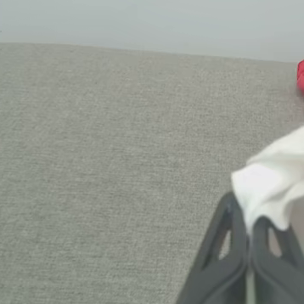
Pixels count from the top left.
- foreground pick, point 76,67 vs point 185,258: point 185,258
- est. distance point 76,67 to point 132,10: 23 centimeters
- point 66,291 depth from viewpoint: 22 centimeters
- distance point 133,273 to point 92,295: 2 centimeters
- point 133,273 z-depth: 23 centimeters
